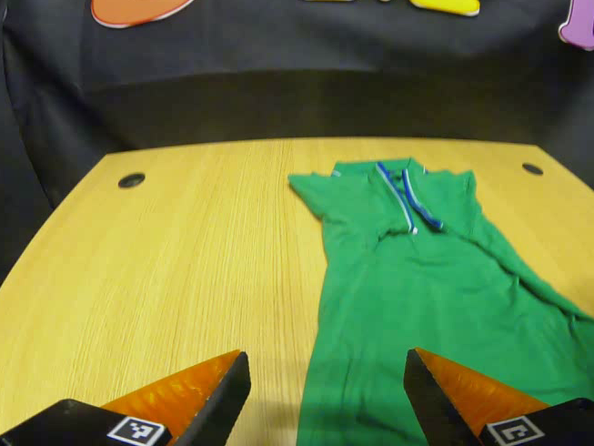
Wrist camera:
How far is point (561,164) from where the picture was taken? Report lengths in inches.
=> I'd say 19.3 inches.
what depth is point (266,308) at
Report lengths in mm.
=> It's roughly 264 millimeters from the lens.
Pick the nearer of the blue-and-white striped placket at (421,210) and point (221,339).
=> It looks like point (221,339) is nearer.
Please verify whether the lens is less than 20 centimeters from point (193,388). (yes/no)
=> yes
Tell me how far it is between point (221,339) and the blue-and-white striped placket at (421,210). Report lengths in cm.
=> Approximately 29.0 centimeters.
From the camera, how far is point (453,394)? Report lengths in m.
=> The depth is 0.081 meters.
